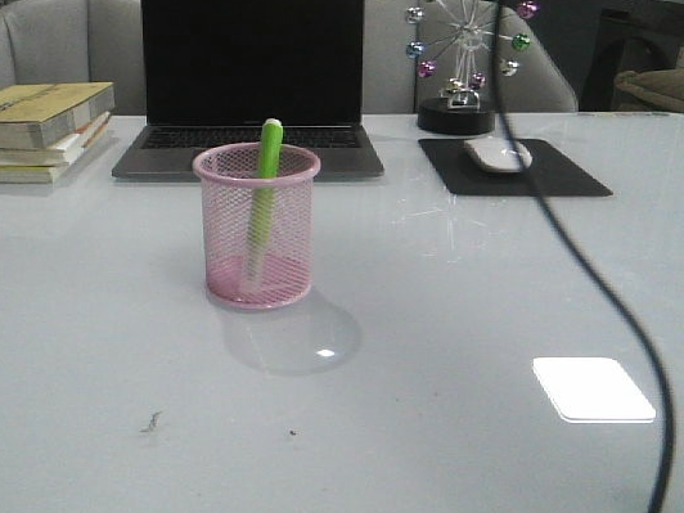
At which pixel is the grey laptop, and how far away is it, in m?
(233, 57), 0.867 m
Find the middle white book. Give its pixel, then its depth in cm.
(64, 152), 70.2 cm
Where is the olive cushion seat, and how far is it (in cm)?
(664, 89), 155.3 cm
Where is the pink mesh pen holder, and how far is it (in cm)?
(259, 237), 42.9 cm
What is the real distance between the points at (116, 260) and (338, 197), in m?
0.243
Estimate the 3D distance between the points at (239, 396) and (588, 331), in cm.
23.9
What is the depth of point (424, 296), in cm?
46.8
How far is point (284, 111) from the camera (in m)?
0.881
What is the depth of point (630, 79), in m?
1.672
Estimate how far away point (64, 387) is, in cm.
37.3
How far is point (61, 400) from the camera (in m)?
0.362
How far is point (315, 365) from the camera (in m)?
0.392
